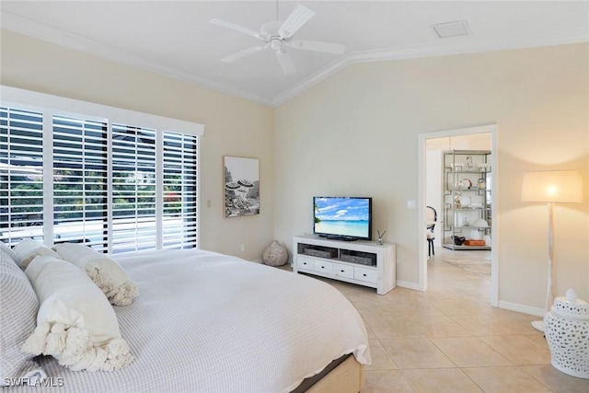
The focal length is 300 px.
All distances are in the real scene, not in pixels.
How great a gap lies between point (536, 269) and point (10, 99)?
5500 mm

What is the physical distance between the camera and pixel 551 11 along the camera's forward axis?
2.85 metres

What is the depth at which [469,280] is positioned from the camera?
178 inches

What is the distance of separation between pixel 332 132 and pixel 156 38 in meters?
2.68

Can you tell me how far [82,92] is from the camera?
3.34 m

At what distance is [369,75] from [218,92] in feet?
7.46

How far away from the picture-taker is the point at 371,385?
6.85 feet

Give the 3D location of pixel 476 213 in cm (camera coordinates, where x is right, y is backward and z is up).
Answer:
(430, -718, -41)

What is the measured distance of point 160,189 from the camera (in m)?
4.02

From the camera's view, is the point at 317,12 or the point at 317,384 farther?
the point at 317,12

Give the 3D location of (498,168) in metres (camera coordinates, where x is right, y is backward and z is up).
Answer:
(2.27, -3.38, 0.31)

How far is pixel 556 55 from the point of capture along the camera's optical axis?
10.2 ft

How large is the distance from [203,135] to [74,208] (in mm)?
1884

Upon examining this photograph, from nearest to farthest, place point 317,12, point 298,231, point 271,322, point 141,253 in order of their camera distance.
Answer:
1. point 271,322
2. point 141,253
3. point 317,12
4. point 298,231

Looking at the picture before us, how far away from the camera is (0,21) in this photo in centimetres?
279

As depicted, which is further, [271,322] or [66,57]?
[66,57]

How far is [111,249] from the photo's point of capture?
3578mm

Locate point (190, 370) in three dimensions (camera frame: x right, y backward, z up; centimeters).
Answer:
(-38, -110, -63)

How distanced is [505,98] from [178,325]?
3.87 m

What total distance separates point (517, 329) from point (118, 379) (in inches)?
132

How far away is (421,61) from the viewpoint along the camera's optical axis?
12.8 feet

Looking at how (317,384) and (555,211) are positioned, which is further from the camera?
(555,211)

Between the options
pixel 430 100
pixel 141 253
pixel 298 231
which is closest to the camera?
pixel 141 253
